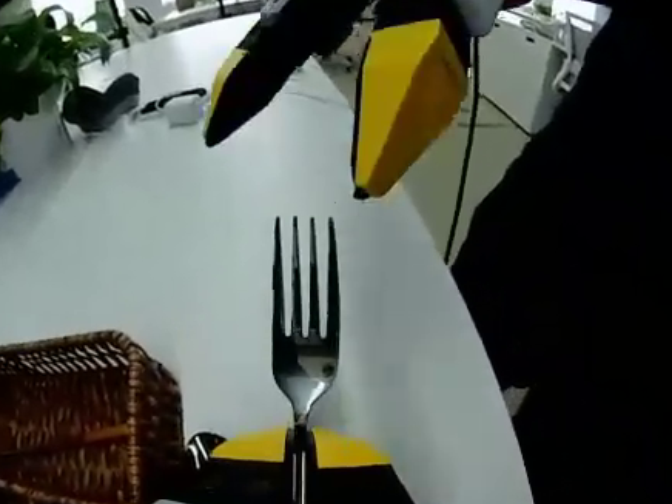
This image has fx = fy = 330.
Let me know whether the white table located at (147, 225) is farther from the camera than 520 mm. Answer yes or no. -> no
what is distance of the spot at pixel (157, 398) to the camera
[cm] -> 14.2 cm
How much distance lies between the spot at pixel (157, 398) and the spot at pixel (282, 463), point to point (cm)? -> 10.5 cm
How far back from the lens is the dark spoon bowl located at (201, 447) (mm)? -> 131 mm
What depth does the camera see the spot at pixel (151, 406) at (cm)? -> 13.3 cm
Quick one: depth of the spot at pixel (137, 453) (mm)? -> 105 mm
